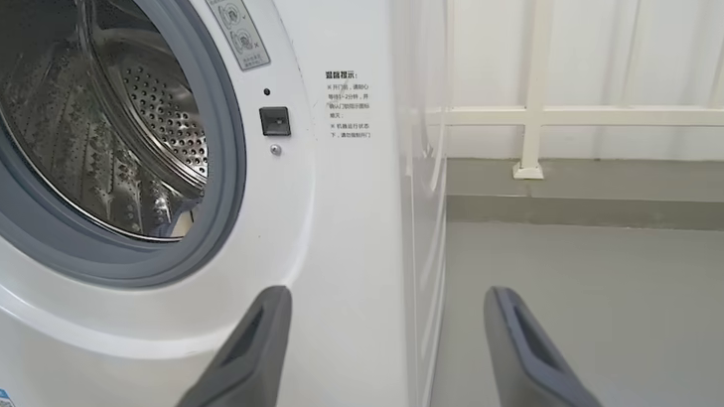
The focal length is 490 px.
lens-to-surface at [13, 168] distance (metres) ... 0.507
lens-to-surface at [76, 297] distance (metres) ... 0.498
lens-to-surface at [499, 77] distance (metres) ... 1.075
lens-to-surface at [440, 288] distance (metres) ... 0.721
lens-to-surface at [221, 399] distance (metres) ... 0.071
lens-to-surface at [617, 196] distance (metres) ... 1.034
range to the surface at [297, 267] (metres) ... 0.393
